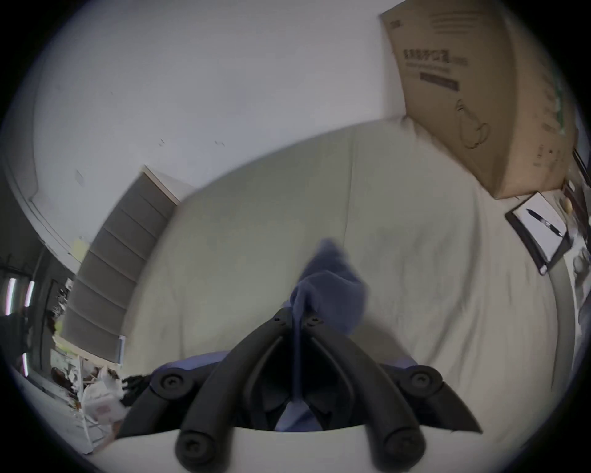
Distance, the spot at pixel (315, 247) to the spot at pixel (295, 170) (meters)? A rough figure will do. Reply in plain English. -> Best guess: 0.36 meters.
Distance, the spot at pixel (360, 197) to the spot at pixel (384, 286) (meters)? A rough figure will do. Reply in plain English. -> Best guess: 0.22 meters.
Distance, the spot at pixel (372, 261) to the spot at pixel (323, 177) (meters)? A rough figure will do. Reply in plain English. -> Best guess: 0.31 meters.
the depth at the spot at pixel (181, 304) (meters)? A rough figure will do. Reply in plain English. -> It's 0.44 meters away.
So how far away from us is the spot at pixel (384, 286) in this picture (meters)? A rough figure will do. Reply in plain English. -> It's 0.25 meters away.
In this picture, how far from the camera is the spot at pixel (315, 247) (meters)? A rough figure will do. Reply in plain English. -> Approximately 0.36 meters.
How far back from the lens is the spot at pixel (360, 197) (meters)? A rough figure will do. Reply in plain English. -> Roughly 0.39 meters from the viewpoint.
